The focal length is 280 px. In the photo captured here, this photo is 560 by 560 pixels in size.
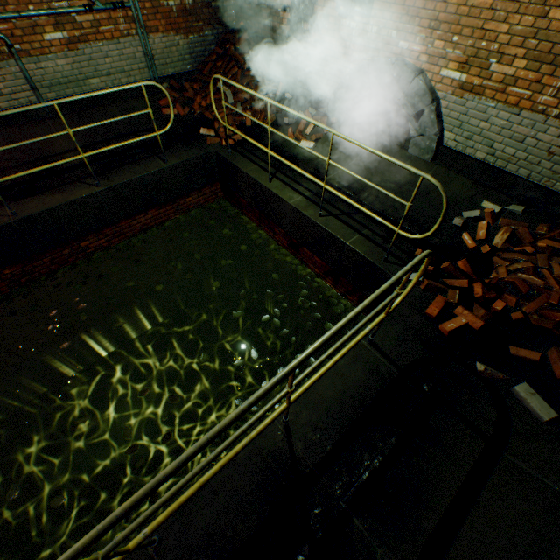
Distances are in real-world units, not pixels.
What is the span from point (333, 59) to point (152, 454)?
9376mm

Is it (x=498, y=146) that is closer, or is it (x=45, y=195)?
(x=498, y=146)

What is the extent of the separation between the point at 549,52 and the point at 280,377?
4755 millimetres

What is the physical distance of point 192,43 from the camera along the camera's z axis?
20.9 ft

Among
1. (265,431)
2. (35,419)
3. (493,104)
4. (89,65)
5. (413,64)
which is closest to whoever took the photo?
(265,431)

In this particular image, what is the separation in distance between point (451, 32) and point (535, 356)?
424cm

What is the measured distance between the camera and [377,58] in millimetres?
4637

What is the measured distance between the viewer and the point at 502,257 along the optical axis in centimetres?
369

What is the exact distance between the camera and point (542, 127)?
3.59 m

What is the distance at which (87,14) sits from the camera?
199 inches

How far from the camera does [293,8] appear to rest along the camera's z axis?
535 centimetres

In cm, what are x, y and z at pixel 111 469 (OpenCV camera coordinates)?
(-392, 441, 652)

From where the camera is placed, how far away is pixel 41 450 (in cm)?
648

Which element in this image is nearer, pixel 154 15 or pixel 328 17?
pixel 328 17

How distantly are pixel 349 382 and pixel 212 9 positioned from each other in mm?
8132

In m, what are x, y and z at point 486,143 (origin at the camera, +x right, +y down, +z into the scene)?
(3.04, -2.00, 4.12)

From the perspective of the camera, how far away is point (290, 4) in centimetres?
536

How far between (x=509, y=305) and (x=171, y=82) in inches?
306

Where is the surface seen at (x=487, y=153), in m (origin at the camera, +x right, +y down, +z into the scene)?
(3.09, -1.88, 4.17)

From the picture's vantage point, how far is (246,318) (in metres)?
8.59

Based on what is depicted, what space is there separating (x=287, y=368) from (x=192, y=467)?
6503 millimetres

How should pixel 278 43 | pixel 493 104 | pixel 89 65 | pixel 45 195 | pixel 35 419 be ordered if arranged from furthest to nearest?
pixel 35 419, pixel 278 43, pixel 89 65, pixel 45 195, pixel 493 104

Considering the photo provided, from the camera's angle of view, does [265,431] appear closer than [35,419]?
Yes
